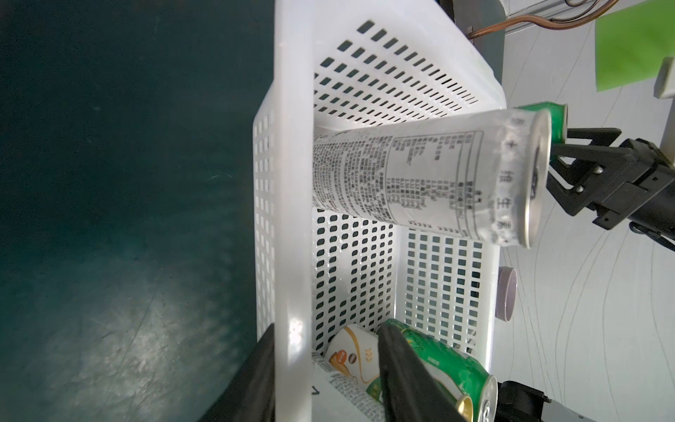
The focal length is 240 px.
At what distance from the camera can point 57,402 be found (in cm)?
11.1

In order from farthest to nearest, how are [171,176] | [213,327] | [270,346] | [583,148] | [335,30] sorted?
[583,148], [213,327], [171,176], [335,30], [270,346]

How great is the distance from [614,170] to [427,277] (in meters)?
0.194

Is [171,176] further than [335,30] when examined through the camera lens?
Yes

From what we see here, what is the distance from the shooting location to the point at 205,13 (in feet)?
0.456

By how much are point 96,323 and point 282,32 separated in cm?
15.4

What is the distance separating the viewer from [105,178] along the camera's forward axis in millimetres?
116

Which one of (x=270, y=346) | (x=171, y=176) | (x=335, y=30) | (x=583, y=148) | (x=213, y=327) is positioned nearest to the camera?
(x=270, y=346)

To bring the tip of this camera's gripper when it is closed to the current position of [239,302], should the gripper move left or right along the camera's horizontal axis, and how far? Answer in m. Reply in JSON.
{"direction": "left", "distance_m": 0.067}

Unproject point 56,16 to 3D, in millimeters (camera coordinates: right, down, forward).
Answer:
(-120, -76, 102)

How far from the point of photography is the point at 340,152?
0.138 meters

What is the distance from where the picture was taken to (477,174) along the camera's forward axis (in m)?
0.089

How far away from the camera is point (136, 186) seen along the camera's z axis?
4.91 inches

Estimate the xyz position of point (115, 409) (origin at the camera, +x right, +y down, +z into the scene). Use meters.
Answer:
(-0.117, 0.102, 0.126)

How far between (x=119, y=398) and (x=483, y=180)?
0.671ft

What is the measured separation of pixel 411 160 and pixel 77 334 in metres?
0.177

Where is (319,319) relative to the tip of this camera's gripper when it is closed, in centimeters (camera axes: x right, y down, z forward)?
(-1.4, 4.5, 11.7)

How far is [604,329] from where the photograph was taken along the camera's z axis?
53.6cm

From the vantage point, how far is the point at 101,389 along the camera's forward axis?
0.398 ft

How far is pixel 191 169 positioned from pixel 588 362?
0.888 meters

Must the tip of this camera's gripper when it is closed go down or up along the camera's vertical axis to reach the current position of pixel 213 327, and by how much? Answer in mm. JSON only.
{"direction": "down", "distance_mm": 25}

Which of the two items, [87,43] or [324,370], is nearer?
[87,43]

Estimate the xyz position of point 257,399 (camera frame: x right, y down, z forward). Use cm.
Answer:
(-2.0, 4.7, 6.1)

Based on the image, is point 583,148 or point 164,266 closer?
point 164,266

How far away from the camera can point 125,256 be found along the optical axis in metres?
0.124

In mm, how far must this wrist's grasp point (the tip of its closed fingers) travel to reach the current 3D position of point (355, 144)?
91

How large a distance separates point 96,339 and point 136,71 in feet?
0.424
